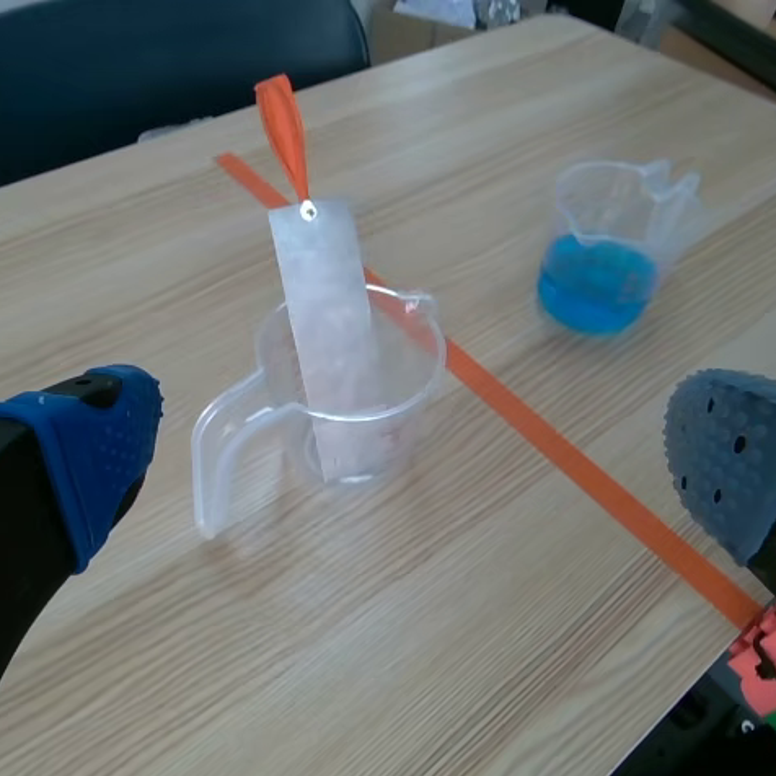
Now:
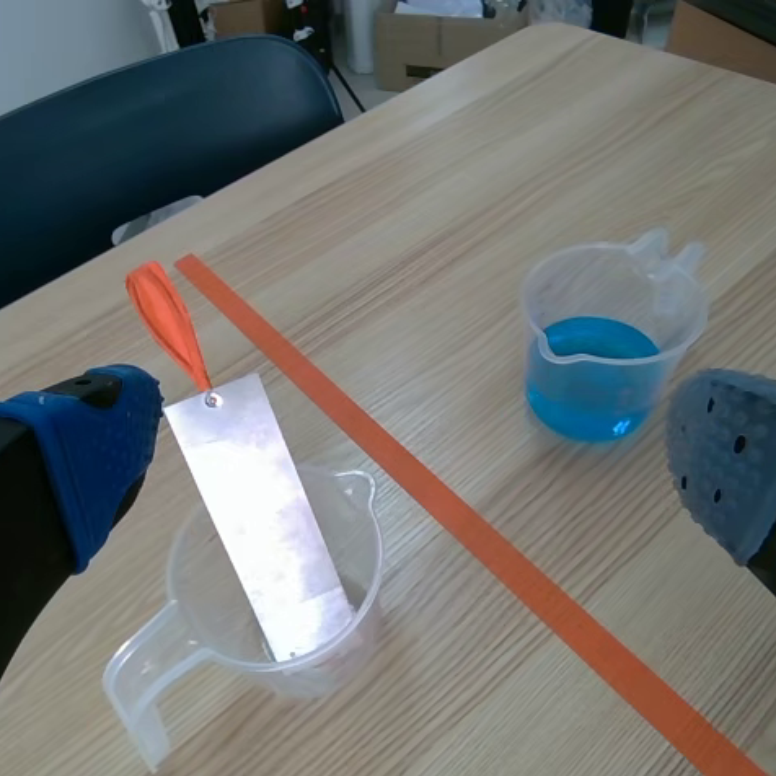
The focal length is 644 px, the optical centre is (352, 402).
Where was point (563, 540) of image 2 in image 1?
[565, 402]
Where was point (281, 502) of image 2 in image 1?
[349, 313]
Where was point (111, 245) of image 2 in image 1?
[136, 141]
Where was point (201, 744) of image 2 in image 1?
[249, 526]
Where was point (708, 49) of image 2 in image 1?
[688, 67]
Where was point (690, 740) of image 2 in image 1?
[664, 547]
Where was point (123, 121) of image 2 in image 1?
[167, 27]
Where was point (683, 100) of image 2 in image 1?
[673, 93]
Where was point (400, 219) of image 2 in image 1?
[425, 149]
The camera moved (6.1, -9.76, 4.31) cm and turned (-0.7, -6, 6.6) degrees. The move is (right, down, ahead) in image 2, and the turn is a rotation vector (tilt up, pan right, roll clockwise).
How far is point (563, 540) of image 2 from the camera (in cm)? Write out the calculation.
Match in image 1: (565, 402)
Lens distortion: small
With the camera's turn undone = (565, 402) rotated by (0.7, 6, -6.6) degrees = (641, 364)
Shift in y = 364 − 540 = -176 px
Pixels from centre = 364 − 402 = -38 px
Depth = (focal length × move down − pixels from centre × move ahead) ÷ shift = (644 × (-9.76) − (-38) × 4.31) ÷ (-176) = (-6285.44 − (-163.78)) ÷ (-176) = -6121.66 ÷ (-176) = 34.8 cm
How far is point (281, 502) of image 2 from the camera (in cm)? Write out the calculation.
Match in image 1: (349, 313)
Lens distortion: small
With the camera's turn undone = (349, 313) rotated by (0.7, 6, -6.6) degrees = (406, 302)
Shift in y = 302 − 502 = -200 px
Pixels from centre = 302 − 402 = -100 px
Depth = (focal length × move down − pixels from centre × move ahead) ÷ shift = (644 × (-9.76) − (-100) × 4.31) ÷ (-200) = (-6285.44 − (-431)) ÷ (-200) = -5854.44 ÷ (-200) = 29.3 cm
